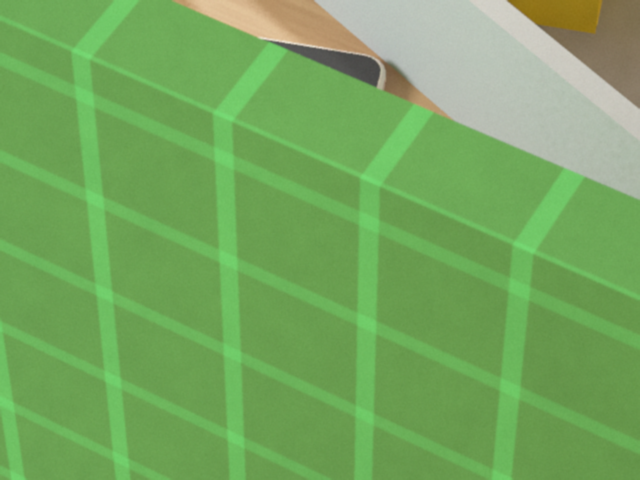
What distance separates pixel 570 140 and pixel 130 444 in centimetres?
49.6

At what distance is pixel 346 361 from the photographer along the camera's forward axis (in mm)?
535

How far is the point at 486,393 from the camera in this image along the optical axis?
20.37 inches

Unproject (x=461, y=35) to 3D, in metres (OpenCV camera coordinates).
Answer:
(0.056, -0.081, 1.097)

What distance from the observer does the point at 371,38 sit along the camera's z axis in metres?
1.157

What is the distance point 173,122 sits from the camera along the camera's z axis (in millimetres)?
507

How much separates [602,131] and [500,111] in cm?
6.5

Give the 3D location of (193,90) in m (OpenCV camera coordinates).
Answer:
(-0.023, -0.027, 0.502)

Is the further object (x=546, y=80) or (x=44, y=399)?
(x=546, y=80)

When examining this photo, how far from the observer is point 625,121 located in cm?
103.9

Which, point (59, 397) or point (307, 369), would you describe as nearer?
point (307, 369)

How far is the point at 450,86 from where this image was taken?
112.6 cm

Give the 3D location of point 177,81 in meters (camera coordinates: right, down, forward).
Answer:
(-0.026, -0.029, 0.504)

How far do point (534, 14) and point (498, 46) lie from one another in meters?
0.088

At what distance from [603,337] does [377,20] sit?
668mm

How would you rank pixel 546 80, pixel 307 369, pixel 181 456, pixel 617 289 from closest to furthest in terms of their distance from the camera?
pixel 617 289 < pixel 307 369 < pixel 181 456 < pixel 546 80

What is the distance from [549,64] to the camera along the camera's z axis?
1.057 m

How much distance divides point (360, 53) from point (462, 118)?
0.058 meters

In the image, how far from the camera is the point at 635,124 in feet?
3.406

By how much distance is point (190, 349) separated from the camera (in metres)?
0.562

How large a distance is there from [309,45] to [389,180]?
2.194 feet

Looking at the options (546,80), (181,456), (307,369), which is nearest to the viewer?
(307,369)
